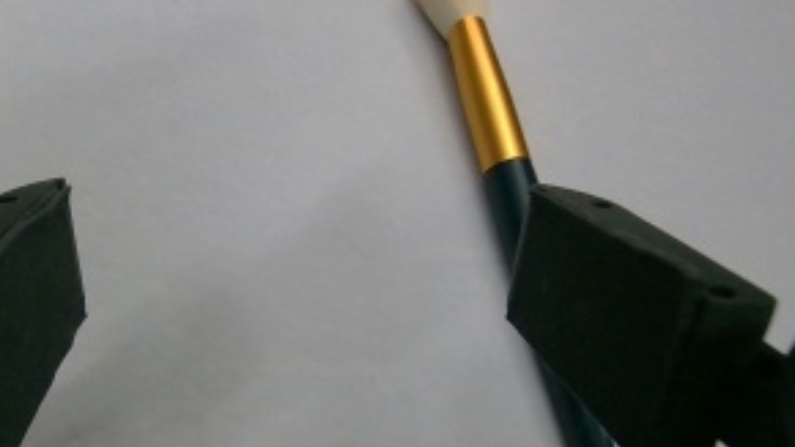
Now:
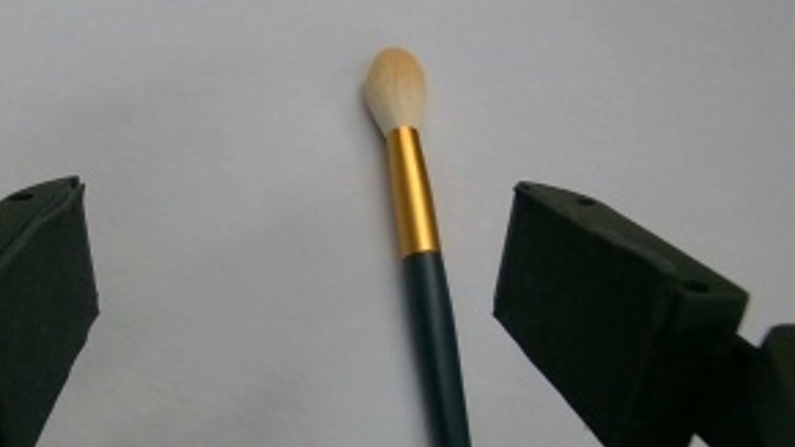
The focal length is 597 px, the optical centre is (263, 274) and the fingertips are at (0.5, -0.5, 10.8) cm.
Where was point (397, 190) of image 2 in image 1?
[468, 92]
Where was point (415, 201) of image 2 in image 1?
[491, 102]
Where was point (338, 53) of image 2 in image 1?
out of view
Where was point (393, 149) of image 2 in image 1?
[457, 45]
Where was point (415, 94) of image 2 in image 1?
out of view
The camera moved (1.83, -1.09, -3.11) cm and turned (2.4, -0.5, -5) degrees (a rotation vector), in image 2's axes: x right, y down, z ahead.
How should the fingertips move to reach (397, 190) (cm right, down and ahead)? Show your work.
In image 1: (468, 92)
Lens distortion: small
Without the rotation = (468, 92) rotated by (-2.4, 0.5, 5) degrees = (485, 137)
Parallax in x = 485 - 397 = 88 px
Pixels from centre = 485 - 263 = 222 px
Depth = (focal length * move right - pixels from centre * move ahead) / parallax = (597 * 1.83 - 222 * (-3.11)) / 88 = (1092.51 - (-690.42)) / 88 = 1782.93 / 88 = 20.3 cm
Right of the camera = (x - centre x) * depth / focal length = (397 - 263) * 20.3 / 597 = 4.6 cm
Down from the camera = (y - centre y) * depth / focal length = (190 - 274) * 20.3 / 597 = -2.9 cm
Offset = (right, down, depth) - fingertips = (4.6, -2.9, 20.3) - (0.5, -0.5, 10.8) = (4.1, -2.4, 9.5) cm
Between the fingers? no
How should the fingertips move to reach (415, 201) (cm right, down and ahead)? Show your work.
In image 1: (491, 102)
Lens distortion: small
Without the rotation = (491, 102) rotated by (-2.4, 0.5, 5) degrees = (508, 149)
Parallax in x = 508 - 415 = 93 px
Pixels from centre = 508 - 263 = 245 px
Depth = (focal length * move right - pixels from centre * move ahead) / parallax = (597 * 1.83 - 245 * (-3.11)) / 93 = (1092.51 - (-761.95)) / 93 = 1854.46 / 93 = 19.9 cm
Right of the camera = (x - centre x) * depth / focal length = (415 - 263) * 19.9 / 597 = 5.1 cm
Down from the camera = (y - centre y) * depth / focal length = (201 - 274) * 19.9 / 597 = -2.4 cm
Offset = (right, down, depth) - fingertips = (5.1, -2.4, 19.9) - (0.5, -0.5, 10.8) = (4.6, -1.9, 9.1) cm
Between the fingers? no
